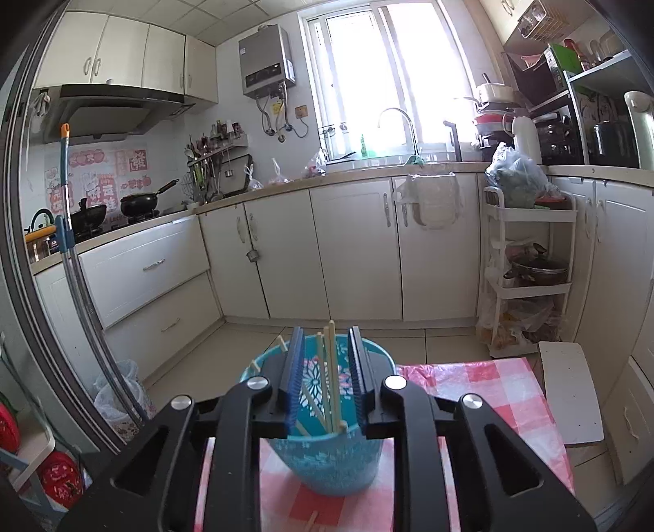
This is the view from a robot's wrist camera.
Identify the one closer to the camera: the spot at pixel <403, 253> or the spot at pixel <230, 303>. The spot at pixel <403, 253>.
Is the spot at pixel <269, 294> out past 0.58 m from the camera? Yes.
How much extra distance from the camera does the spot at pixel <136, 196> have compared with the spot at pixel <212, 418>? 1.055 m.
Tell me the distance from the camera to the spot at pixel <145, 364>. 0.946 m.
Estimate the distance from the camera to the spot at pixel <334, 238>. 1.146 m.
